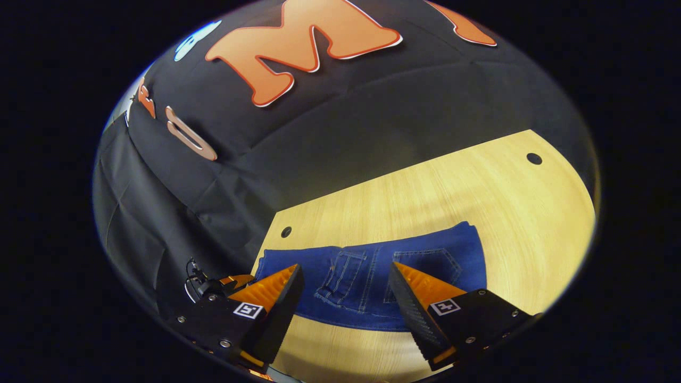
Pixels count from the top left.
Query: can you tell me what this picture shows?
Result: a gripper with black and orange jaws is reaching over a folded piece of blue denim on a light wood table, with a black backdrop carrying big orange letters behind it.
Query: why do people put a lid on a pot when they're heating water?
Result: the lid keeps the heat in, so the water boils faster.
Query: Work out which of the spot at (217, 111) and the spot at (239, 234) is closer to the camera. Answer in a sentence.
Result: The spot at (217, 111) is closest.
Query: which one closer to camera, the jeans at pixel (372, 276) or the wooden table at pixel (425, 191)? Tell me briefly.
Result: Looks like the jeans.
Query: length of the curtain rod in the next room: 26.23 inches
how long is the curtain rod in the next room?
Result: the curtain rod is 26.23 inches long.
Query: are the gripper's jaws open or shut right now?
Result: they're open
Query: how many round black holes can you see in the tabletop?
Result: there are two round black holes in the tabletop.
